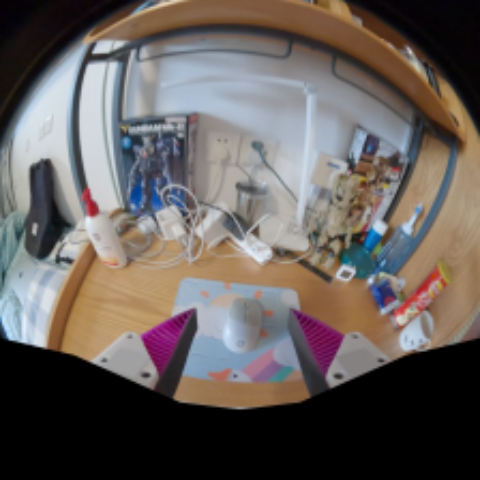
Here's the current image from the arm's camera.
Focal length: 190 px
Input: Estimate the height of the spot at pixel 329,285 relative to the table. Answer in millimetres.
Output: 0 millimeters
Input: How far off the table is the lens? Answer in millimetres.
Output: 344 millimeters
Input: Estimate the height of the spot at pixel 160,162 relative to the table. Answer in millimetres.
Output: 187 millimeters
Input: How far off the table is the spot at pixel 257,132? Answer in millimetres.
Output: 263 millimeters
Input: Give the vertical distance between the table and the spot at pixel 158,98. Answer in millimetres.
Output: 351 millimeters
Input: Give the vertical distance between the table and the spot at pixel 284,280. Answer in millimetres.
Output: 0 millimeters
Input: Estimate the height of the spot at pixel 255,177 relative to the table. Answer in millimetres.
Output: 137 millimeters
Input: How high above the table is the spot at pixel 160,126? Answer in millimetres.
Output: 279 millimeters
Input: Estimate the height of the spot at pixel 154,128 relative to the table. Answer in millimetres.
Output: 275 millimeters
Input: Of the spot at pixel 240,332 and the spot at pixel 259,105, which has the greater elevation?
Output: the spot at pixel 259,105
